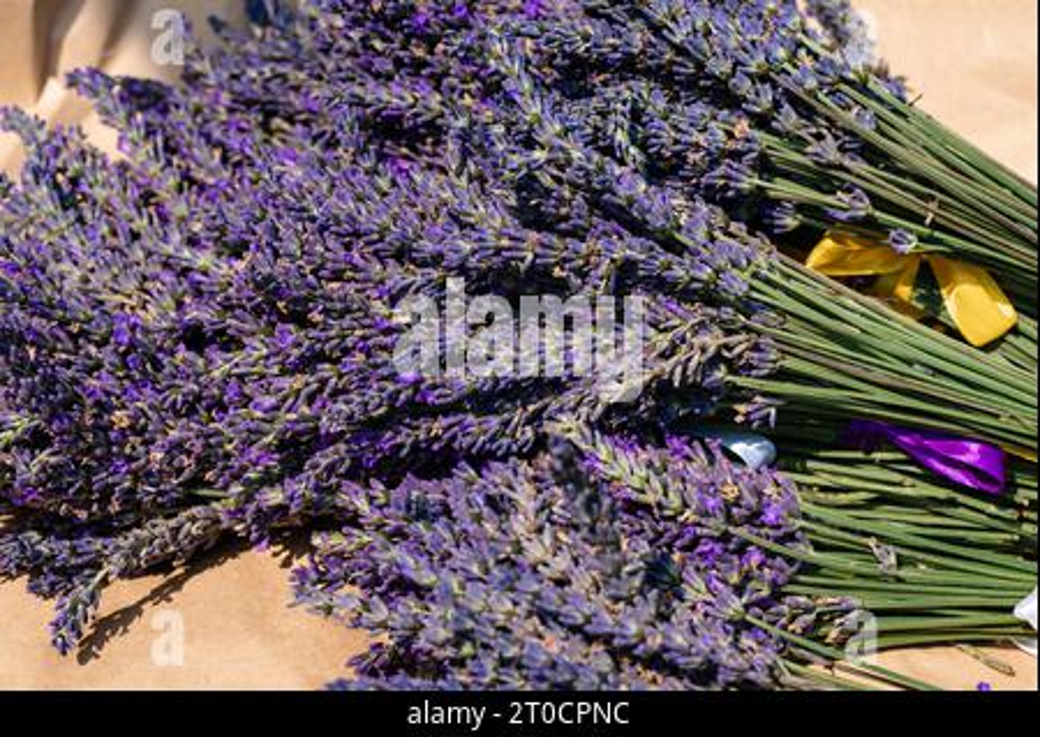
the yellow ribbon at x=902, y=278 camera distance: 65 cm.
the yellow ribbon at x=902, y=278 length: 7 cm.
dist the purple ribbon at x=937, y=453 to the yellow ribbon at x=902, y=278: 6 cm.
object length the purple ribbon at x=937, y=453: 5 cm.
